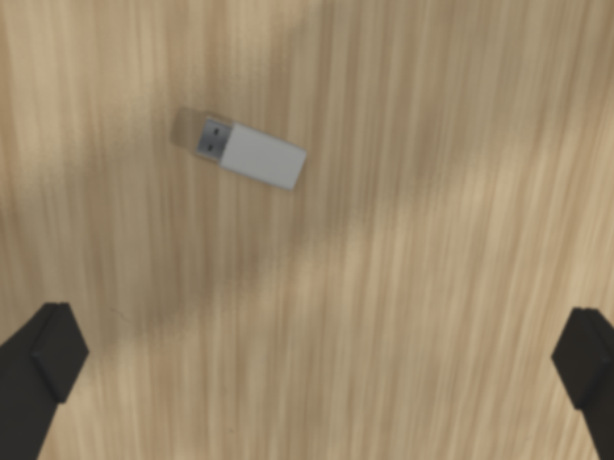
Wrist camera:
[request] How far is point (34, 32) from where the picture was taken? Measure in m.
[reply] about 0.183 m
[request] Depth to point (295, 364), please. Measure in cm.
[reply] about 26.8 cm
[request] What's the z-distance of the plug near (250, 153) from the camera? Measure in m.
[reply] about 0.211 m
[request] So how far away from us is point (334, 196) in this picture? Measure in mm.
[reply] about 241 mm
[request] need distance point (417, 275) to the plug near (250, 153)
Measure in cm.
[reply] about 11.9 cm
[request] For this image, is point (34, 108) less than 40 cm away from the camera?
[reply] yes
